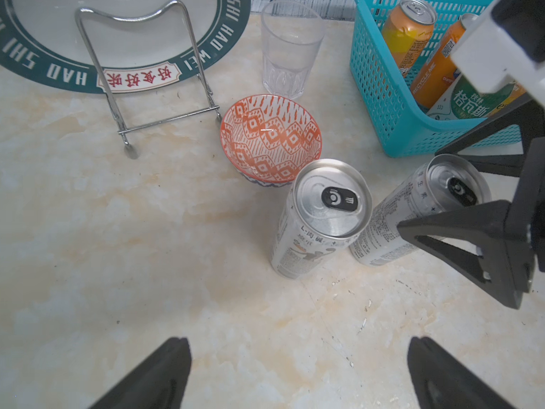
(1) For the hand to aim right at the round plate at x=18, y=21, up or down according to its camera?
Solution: up
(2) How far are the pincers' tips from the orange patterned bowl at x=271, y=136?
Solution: approx. 26.3 centimetres
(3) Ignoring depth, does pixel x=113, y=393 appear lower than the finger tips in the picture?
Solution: yes
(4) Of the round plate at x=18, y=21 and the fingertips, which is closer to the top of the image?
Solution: the round plate at x=18, y=21
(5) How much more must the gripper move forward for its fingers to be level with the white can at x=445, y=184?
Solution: approx. 10.2 centimetres
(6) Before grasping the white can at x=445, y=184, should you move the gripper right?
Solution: yes
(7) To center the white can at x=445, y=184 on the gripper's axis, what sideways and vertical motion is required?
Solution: right 11.3 centimetres / up 2.3 centimetres
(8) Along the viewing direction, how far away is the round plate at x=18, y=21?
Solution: approx. 16.4 centimetres
